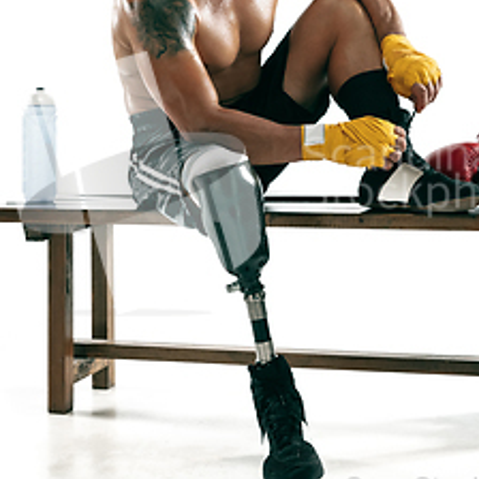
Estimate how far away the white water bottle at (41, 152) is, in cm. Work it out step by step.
Opposite edges: (40, 86), (39, 202)
Real size ≈ 28.4 cm
Apparent size = √((40 - 39)² + (202 - 86)²) = 116 px
Focal length ≈ 1000 px
Distance = focal length × real size / apparent size = 1000 × 28.4 / 116 = 244.8 cm
